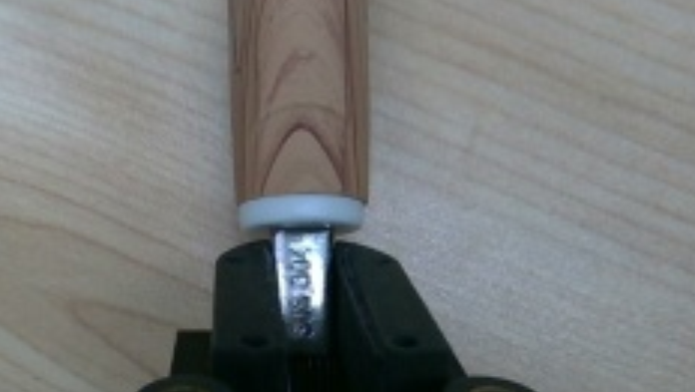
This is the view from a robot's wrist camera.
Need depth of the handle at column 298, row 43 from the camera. The depth is 10.6 cm.
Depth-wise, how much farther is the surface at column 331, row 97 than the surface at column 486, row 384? 3.1 cm.
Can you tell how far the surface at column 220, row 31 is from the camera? That's 12.7 cm.
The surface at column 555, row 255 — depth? I'd say 12.7 cm.
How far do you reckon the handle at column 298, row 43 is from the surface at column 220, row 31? Around 2.8 cm.
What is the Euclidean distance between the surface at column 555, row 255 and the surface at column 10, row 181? About 10.4 cm, straight-line.
